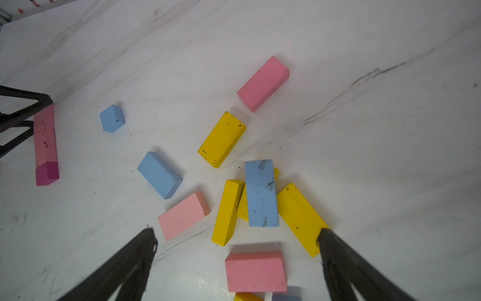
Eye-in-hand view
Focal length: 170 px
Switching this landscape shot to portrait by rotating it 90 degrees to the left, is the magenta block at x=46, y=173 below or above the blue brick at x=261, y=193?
below
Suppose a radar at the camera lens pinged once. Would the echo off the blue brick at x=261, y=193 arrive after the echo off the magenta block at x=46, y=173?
no
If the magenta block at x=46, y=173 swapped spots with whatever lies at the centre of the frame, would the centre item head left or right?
left
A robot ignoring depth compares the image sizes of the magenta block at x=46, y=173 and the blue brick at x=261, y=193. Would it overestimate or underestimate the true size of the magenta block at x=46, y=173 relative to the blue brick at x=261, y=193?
underestimate
